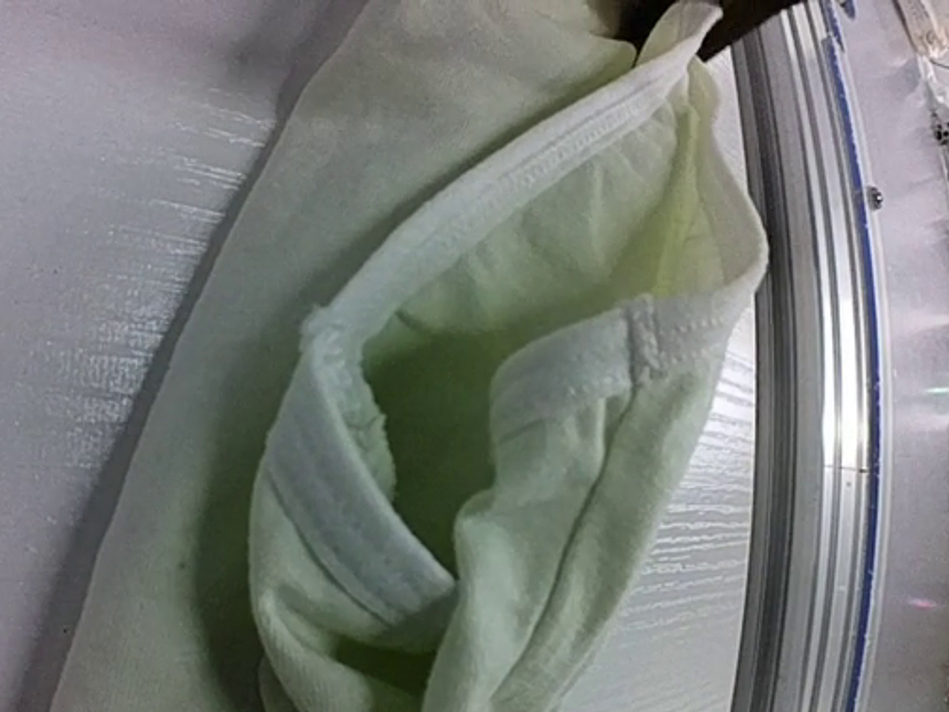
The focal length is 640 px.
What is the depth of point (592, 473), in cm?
7.7
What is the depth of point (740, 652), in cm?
17.1
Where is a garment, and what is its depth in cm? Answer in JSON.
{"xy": [496, 405], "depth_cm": 7.9}
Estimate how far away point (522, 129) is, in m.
0.096
